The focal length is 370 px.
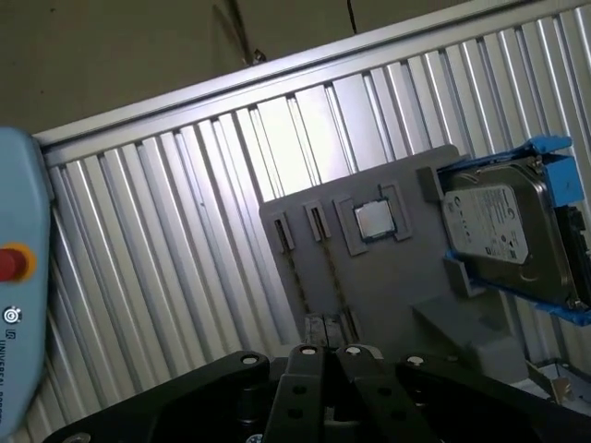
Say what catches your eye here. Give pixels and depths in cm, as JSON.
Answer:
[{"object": "ram", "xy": [297, 278], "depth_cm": 35.9}, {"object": "grey holder", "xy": [406, 278], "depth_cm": 36.3}]

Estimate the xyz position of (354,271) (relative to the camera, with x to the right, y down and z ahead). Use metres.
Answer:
(0.057, 0.045, 0.361)

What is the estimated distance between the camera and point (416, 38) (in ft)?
1.178

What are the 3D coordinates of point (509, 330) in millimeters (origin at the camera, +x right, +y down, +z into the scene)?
(220, 109, 374)

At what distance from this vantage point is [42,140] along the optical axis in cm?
35.5

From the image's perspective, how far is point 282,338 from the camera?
0.374 m

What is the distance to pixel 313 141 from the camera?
0.362 metres

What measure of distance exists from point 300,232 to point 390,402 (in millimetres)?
275

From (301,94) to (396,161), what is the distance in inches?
4.50

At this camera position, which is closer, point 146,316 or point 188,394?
point 188,394

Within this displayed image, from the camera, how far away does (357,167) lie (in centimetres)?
36.4

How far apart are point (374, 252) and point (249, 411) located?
26.9cm

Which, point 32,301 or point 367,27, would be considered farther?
point 367,27

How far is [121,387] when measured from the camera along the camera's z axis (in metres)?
0.375

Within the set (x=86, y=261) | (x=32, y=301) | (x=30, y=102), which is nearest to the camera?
(x=32, y=301)

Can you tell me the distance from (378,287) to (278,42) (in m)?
0.945

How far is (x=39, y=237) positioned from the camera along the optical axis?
33.3cm

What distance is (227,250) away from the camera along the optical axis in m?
0.368
